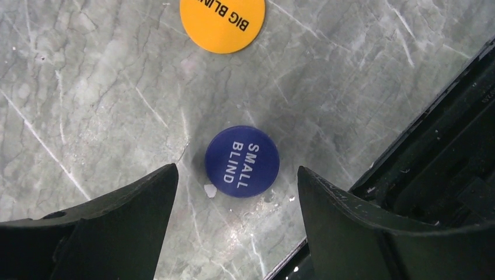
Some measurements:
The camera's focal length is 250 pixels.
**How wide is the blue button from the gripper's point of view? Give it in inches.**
1.9 inches

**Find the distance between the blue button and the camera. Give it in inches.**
6.3 inches

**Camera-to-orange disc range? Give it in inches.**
5.6 inches

